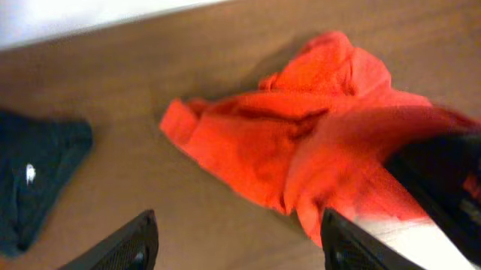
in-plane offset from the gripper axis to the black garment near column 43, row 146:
left by 9.7in, down by 2.9in
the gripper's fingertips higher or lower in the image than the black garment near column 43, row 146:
lower
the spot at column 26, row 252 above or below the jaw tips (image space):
below
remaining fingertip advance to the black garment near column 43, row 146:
7.7in
